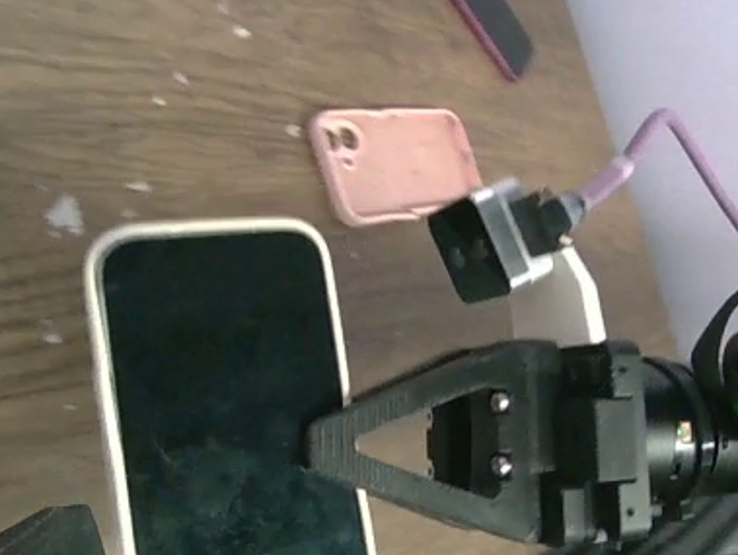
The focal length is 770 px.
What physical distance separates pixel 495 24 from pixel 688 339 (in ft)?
1.332

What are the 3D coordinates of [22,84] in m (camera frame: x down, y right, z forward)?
(-0.089, -0.159, 0.367)

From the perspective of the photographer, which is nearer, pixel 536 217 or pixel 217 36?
pixel 536 217

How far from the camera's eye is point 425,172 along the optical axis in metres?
0.555

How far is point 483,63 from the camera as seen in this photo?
668 millimetres

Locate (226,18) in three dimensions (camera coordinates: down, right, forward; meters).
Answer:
(-0.156, -0.085, 0.468)

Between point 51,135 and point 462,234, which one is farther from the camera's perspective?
point 51,135

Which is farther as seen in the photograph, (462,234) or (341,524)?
(462,234)

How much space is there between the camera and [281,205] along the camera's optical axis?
0.455 m

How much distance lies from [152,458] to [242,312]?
51mm

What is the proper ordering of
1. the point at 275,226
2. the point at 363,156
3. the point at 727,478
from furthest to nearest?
the point at 363,156
the point at 727,478
the point at 275,226

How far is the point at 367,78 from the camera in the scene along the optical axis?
545 mm

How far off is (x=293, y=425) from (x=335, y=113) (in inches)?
11.69

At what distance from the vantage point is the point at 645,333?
72.9 centimetres

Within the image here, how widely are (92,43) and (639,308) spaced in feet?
1.808

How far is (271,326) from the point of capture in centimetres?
24.9

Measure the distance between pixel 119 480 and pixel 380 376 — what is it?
260 mm

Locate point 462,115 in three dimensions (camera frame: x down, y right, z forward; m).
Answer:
(-0.132, 0.077, 0.617)

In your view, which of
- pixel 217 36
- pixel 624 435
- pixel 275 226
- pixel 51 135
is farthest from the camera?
pixel 217 36

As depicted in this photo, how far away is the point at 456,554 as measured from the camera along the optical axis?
47.0 cm

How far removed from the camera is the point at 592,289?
0.277 m

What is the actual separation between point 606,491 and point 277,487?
0.338ft

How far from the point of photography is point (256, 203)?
0.443 metres
